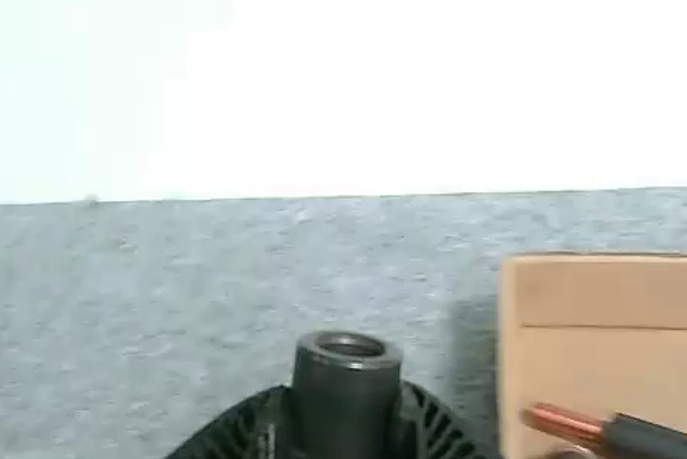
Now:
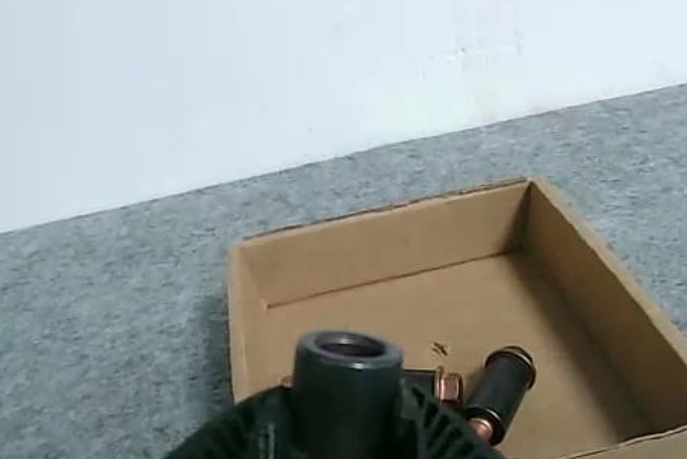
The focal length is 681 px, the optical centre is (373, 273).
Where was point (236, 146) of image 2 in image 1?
[504, 159]
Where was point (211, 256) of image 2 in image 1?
[466, 262]
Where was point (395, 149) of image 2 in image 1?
[668, 193]
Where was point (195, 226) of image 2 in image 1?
[451, 229]
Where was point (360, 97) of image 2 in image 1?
[644, 133]
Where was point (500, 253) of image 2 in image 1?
out of view
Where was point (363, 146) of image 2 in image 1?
[633, 183]
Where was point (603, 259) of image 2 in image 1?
out of view
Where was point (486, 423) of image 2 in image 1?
out of view
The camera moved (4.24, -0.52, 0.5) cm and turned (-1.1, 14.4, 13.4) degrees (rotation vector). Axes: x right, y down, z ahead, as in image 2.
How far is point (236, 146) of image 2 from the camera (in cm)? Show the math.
In image 1: (504, 159)
Lens distortion: small
With the camera's turn undone = (504, 159) rotated by (1.1, -14.4, -13.4) degrees = (302, 140)
Shift in x = 302 − 236 = 66 px
Pixels from centre = 302 − 373 = -71 px
Depth = (focal length × move right − pixels from centre × move ahead) / shift = (681 × 4.24 − (-71) × 0.5) / 66 = (2887.44 − (-35.5)) / 66 = 2922.94 / 66 = 44.3 cm
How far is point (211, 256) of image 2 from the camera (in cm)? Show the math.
In image 1: (466, 262)
Lens distortion: small
With the camera's turn undone = (466, 262) rotated by (1.1, -14.4, -13.4) degrees = (289, 248)
Shift in x = 289 − 211 = 78 px
Pixels from centre = 289 − 373 = -84 px
Depth = (focal length × move right − pixels from centre × move ahead) / shift = (681 × 4.24 − (-84) × 0.5) / 78 = (2887.44 − (-42)) / 78 = 2929.44 / 78 = 37.6 cm
